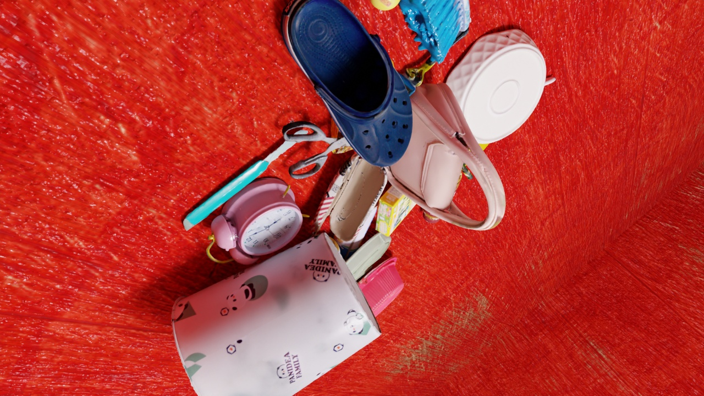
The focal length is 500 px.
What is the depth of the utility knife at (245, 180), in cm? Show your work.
Edge pixels: (183, 226), (292, 141)
True span across the line of sight: about 19.4 cm
Span in the image = sqrt((292 - 183)^2 + (226 - 141)^2) = 138 px
Distance from the camera = focal length * true span / span in the image = 500 * 19.4 / 138 = 70.3 cm
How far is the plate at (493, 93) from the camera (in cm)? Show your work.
Edge pixels: (478, 39), (522, 124)
True span across the line of sight: about 16.3 cm
Span in the image = sqrt((522 - 478)^2 + (124 - 39)^2) = 96 px
Distance from the camera = focal length * true span / span in the image = 500 * 16.3 / 96 = 84.9 cm
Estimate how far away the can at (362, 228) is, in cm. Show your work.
Edge pixels: (378, 207), (341, 251)
True span across the line of sight: about 10.6 cm
Span in the image = sqrt((378 - 341)^2 + (251 - 207)^2) = 57 px
Distance from the camera = focal length * true span / span in the image = 500 * 10.6 / 57 = 93.0 cm
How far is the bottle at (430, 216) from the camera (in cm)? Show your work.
Edge pixels: (463, 174), (422, 215)
True span across the line of sight: about 11.7 cm
Span in the image = sqrt((463 - 422)^2 + (215 - 174)^2) = 58 px
Distance from the camera = focal length * true span / span in the image = 500 * 11.7 / 58 = 100.9 cm
